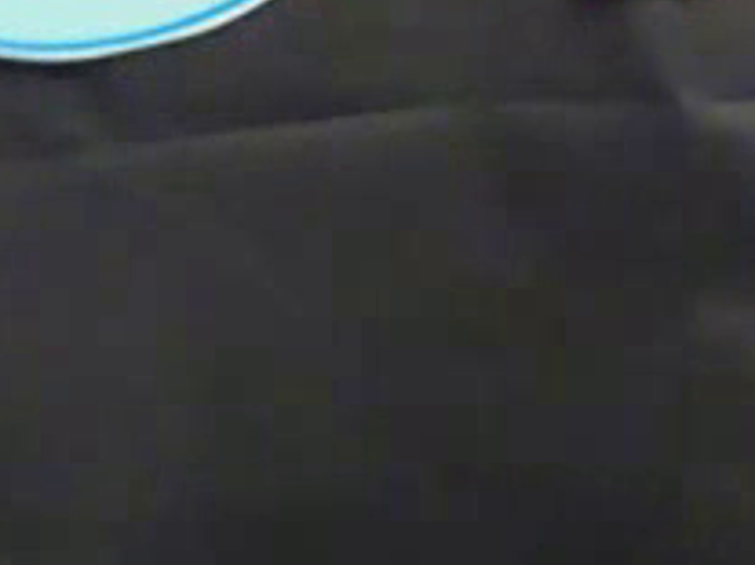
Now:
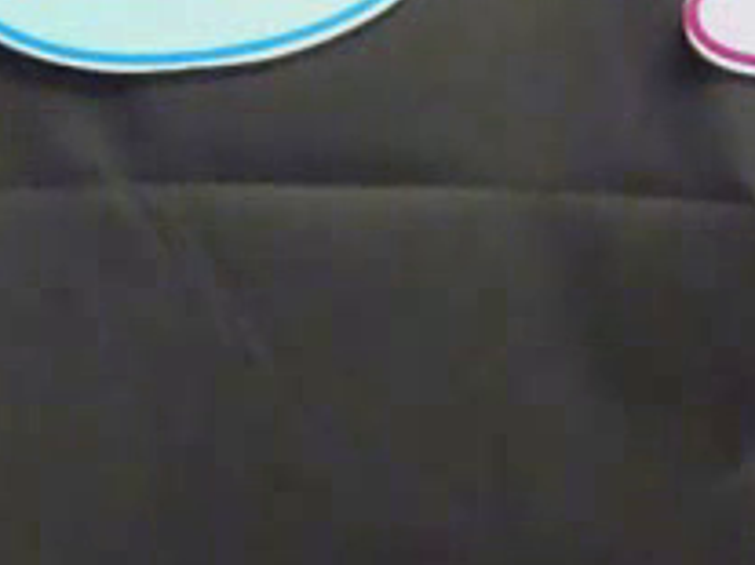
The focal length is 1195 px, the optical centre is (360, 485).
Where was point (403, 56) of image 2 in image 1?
[332, 8]
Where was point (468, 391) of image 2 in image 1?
[445, 288]
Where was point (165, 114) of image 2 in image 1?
[128, 84]
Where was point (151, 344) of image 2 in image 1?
[166, 280]
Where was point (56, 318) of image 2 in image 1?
[79, 269]
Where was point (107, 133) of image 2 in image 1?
[80, 106]
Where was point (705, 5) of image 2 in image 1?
out of view
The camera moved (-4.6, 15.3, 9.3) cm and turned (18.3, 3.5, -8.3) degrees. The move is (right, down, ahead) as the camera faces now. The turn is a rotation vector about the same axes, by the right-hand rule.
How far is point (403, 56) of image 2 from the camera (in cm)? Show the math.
Match in image 1: (332, 8)
Lens distortion: too large to triangulate
Depth ≈ 56.6 cm
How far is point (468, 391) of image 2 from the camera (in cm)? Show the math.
Match in image 1: (445, 288)
Lens distortion: too large to triangulate
Depth ≈ 61.4 cm
